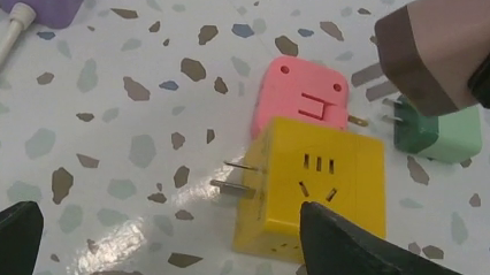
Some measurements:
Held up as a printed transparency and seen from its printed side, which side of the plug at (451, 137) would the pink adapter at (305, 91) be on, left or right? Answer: left
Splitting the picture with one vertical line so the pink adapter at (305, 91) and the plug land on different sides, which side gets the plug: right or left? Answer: right
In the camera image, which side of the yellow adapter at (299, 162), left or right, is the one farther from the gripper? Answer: right
